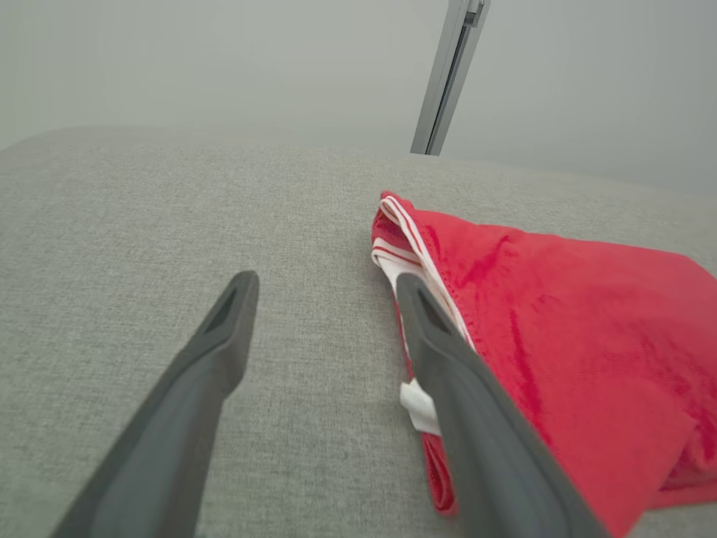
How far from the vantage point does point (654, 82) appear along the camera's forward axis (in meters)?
0.658

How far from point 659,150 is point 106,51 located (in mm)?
1053

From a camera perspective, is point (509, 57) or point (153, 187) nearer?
point (153, 187)

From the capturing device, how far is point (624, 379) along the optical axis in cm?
16.6

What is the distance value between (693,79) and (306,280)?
846mm

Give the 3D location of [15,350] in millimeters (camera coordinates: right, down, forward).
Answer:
(-158, 38, 156)

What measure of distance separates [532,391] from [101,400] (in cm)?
18.0

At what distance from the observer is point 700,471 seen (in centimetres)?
14.7

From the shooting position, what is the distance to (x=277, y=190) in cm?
29.3

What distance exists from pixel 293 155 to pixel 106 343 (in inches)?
9.69

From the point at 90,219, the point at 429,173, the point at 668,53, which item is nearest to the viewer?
the point at 90,219

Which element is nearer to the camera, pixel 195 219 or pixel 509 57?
pixel 195 219

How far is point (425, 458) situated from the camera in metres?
0.152

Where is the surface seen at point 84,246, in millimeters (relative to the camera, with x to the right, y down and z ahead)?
(-168, -14, 213)

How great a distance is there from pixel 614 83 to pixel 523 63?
17.6 centimetres

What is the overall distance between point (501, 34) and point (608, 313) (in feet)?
1.963

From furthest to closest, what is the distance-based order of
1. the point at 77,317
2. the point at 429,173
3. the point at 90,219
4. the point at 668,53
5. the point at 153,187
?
the point at 668,53 > the point at 429,173 > the point at 153,187 > the point at 90,219 > the point at 77,317

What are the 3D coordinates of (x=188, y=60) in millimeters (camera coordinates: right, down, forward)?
(-291, -359, 597)

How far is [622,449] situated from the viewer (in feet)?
0.478

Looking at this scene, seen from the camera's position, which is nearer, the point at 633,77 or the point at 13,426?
the point at 13,426

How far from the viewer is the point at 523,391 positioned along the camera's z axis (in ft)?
0.514

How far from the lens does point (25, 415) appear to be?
0.138 metres

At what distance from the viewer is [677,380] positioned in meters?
0.171
